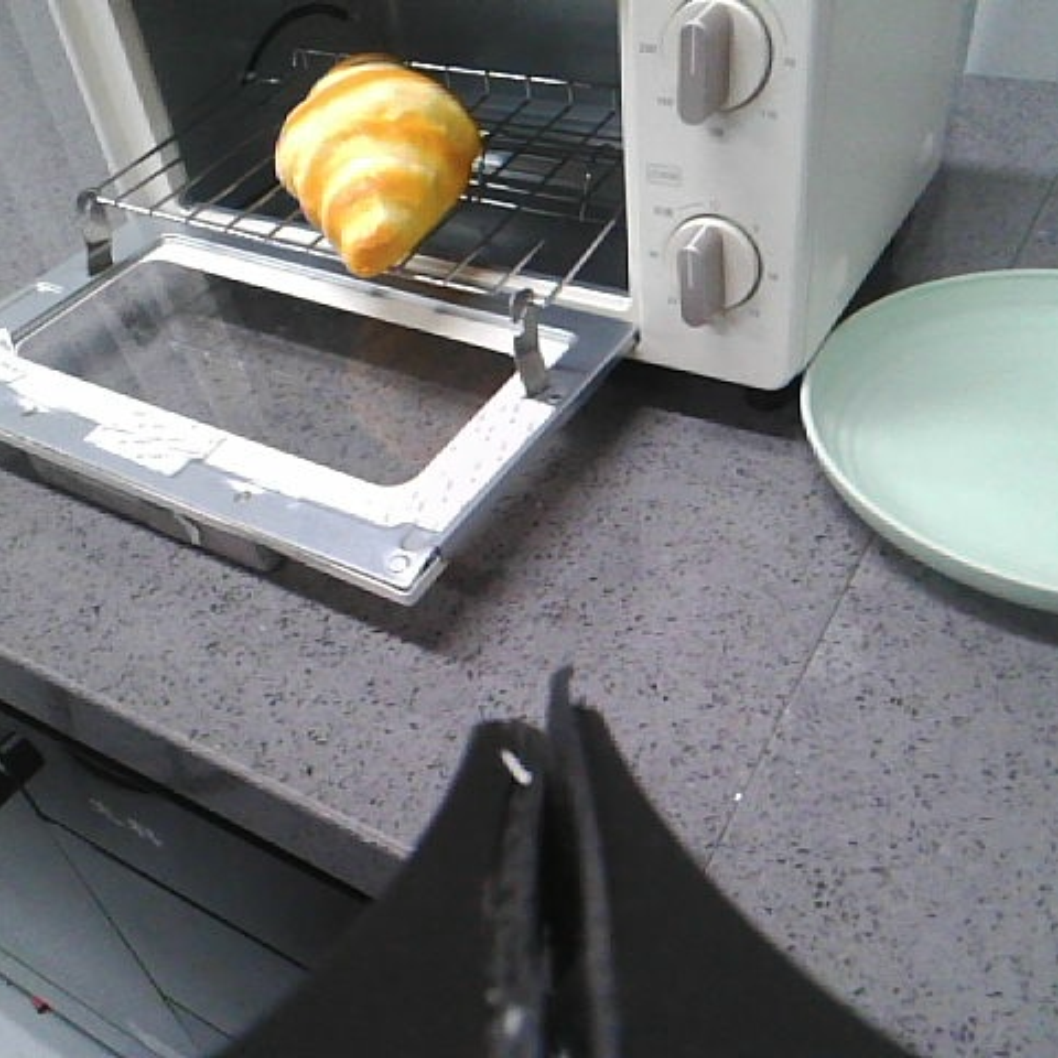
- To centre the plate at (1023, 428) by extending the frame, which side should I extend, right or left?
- Right.
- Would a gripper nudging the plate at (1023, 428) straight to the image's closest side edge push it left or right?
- Right.
